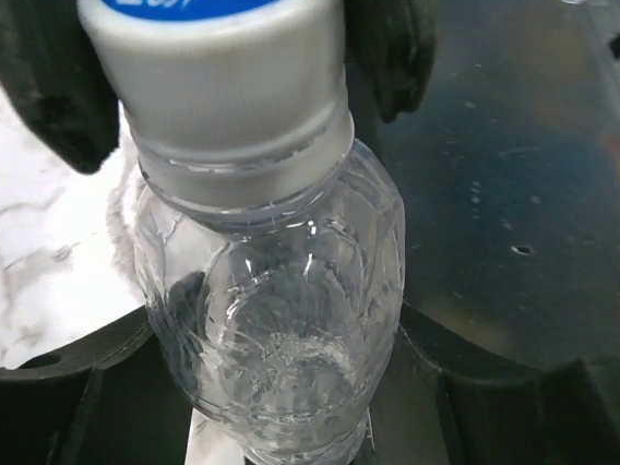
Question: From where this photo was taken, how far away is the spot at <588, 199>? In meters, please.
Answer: 0.490

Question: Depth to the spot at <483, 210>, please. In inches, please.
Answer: 17.4

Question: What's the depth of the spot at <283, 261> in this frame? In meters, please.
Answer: 0.066

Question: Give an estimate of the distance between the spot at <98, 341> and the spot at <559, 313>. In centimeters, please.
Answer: 45.0

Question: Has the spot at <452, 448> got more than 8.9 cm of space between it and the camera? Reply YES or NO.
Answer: NO

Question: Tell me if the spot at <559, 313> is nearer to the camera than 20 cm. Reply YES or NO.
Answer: NO

